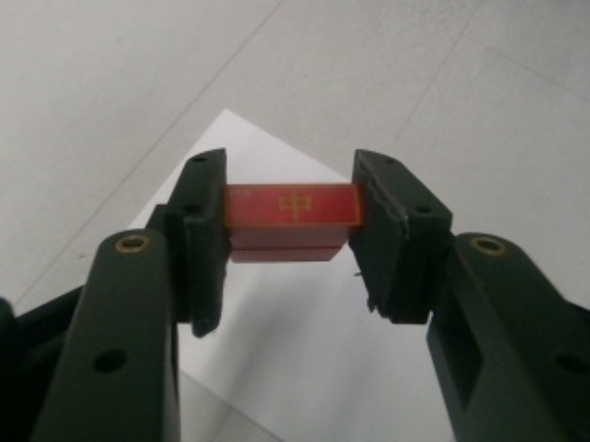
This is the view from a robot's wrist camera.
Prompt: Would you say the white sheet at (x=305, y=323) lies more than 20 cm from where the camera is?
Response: No

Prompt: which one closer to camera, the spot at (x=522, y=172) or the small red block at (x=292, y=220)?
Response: The small red block at (x=292, y=220)

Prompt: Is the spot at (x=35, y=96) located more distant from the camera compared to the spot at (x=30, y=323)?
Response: Yes

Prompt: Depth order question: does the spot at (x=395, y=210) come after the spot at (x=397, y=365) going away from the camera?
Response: No

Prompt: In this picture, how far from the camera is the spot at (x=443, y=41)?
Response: 22.2 cm

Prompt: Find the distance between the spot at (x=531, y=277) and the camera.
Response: 7.2 cm

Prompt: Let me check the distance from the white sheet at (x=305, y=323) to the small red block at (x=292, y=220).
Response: 7.1 cm

